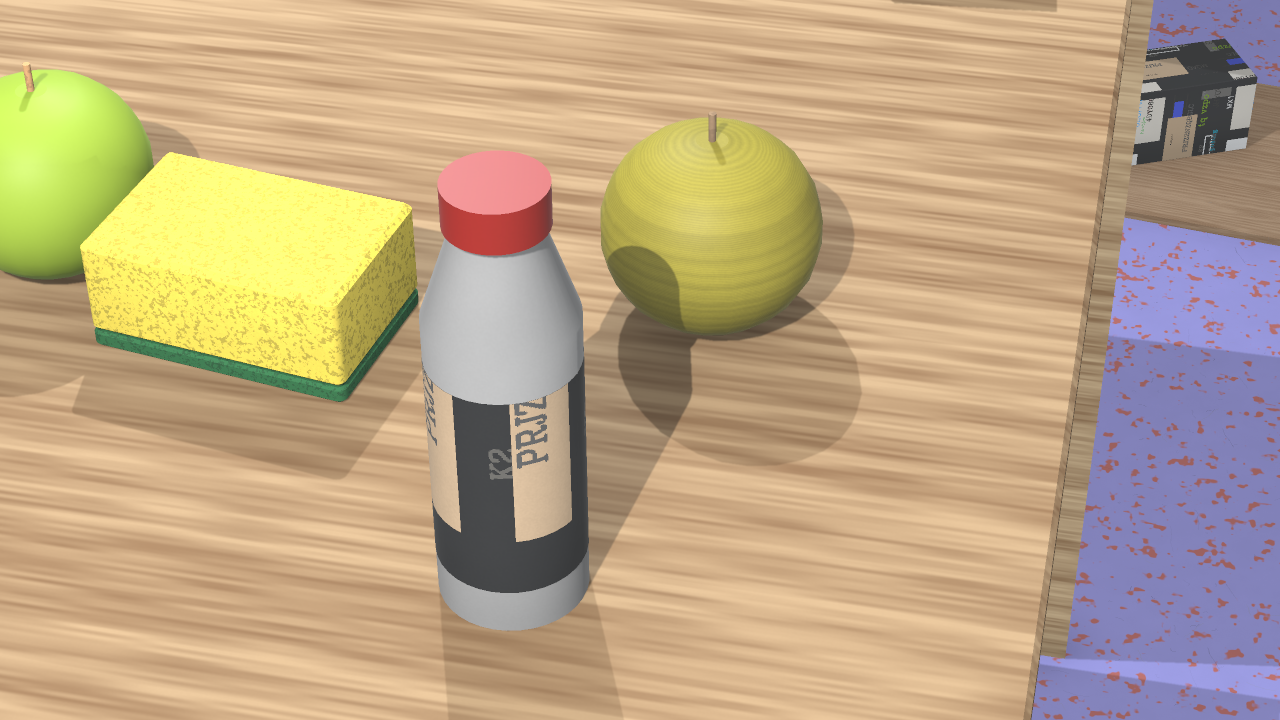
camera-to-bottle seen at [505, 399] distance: 27 inches
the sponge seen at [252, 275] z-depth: 32 inches
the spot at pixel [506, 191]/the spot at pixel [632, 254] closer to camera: the spot at pixel [506, 191]
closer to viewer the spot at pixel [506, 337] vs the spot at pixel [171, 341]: the spot at pixel [506, 337]
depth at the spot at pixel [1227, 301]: 83 inches
